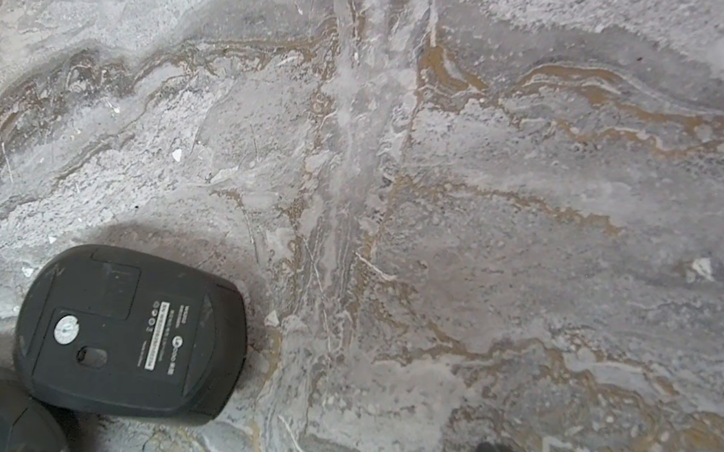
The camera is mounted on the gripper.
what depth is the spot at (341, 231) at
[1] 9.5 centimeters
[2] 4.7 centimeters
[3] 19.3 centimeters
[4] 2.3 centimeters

3

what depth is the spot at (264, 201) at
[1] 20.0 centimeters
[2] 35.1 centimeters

1

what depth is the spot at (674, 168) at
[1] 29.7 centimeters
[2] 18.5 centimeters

2

